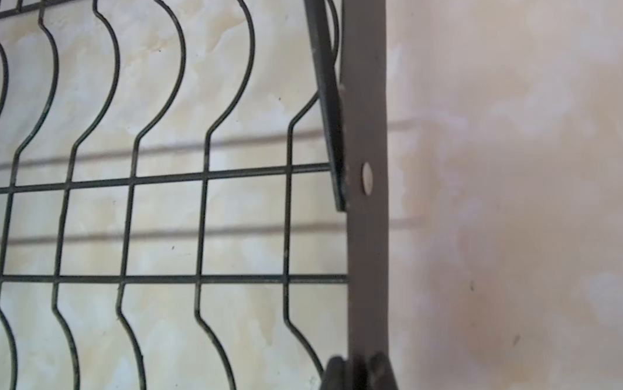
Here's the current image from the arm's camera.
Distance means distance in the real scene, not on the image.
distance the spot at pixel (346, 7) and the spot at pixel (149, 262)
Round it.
Somewhere around 14 centimetres.
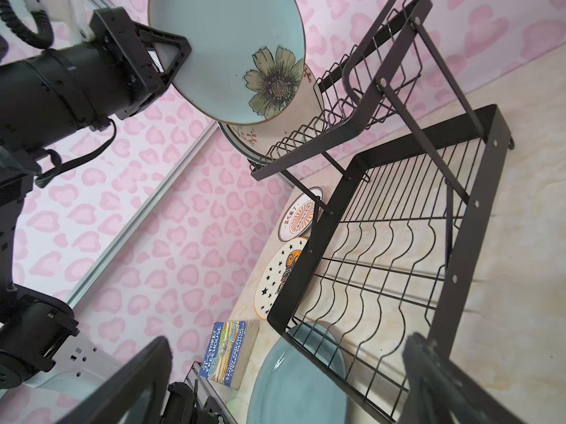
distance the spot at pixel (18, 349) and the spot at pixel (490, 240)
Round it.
Somewhere around 60 centimetres.
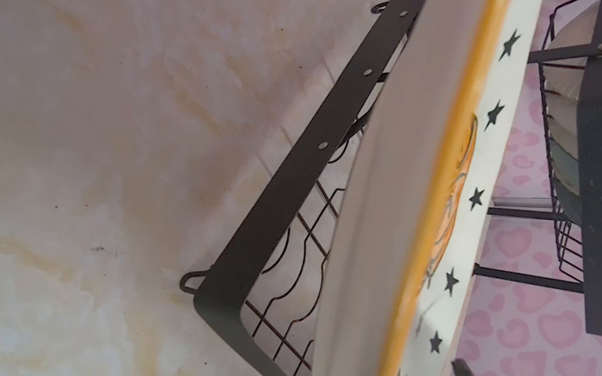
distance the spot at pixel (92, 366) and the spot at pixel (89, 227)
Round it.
Somewhere around 9 centimetres.
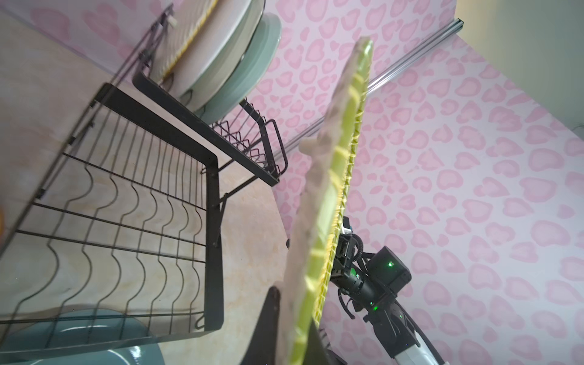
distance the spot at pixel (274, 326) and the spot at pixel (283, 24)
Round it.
Somewhere around 71 centimetres.
